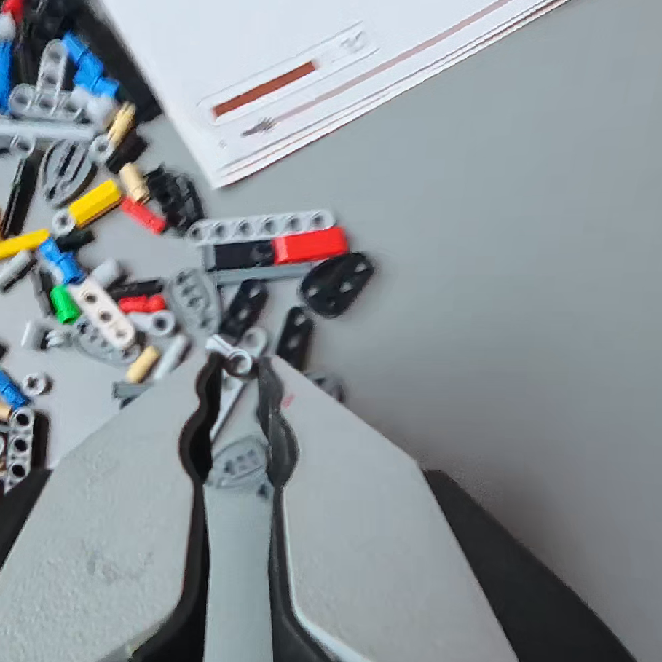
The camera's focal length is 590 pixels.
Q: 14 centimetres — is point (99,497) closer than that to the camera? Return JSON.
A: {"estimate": true}
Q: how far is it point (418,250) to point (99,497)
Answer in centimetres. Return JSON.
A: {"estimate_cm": 14.8}
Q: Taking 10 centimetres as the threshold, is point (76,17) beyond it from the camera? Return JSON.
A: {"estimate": true}
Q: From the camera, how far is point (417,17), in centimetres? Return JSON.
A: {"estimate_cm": 22.0}
